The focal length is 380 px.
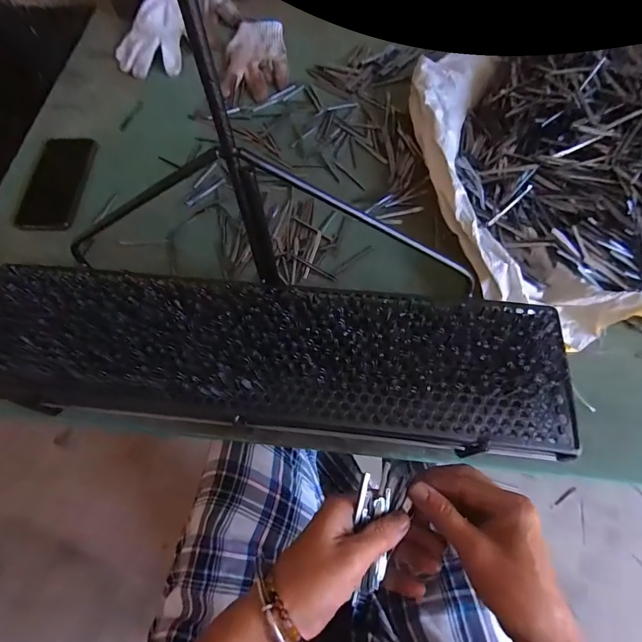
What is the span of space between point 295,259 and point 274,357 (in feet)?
0.586

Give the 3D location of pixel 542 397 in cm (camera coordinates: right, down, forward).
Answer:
(19.7, 6.8, 34.0)

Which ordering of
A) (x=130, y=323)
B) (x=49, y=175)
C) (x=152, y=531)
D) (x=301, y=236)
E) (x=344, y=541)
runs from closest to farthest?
(x=344, y=541) < (x=130, y=323) < (x=301, y=236) < (x=49, y=175) < (x=152, y=531)

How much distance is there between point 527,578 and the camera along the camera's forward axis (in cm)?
24.7

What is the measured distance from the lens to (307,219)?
0.520 m

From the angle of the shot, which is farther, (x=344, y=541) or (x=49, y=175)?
(x=49, y=175)

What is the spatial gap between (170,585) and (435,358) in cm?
37.8

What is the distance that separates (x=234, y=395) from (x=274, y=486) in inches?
5.93

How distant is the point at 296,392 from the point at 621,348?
377 mm

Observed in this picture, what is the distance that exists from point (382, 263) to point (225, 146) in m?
0.285

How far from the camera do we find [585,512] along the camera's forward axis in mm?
901

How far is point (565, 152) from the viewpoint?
46.7cm

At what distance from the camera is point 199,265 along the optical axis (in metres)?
0.510

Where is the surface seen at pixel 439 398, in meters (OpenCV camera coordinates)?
(0.107, 0.070, 0.346)

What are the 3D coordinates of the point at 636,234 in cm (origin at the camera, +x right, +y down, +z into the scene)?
(34.4, -9.5, 41.7)

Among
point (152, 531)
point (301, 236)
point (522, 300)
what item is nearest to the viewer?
point (522, 300)

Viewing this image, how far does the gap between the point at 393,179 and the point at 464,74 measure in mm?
193

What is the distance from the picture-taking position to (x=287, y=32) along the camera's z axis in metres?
0.739

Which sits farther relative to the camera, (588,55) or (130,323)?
(588,55)

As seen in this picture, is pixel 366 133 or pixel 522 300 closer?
pixel 522 300

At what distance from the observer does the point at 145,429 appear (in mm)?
931

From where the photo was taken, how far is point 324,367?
354 mm

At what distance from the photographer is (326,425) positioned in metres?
0.350
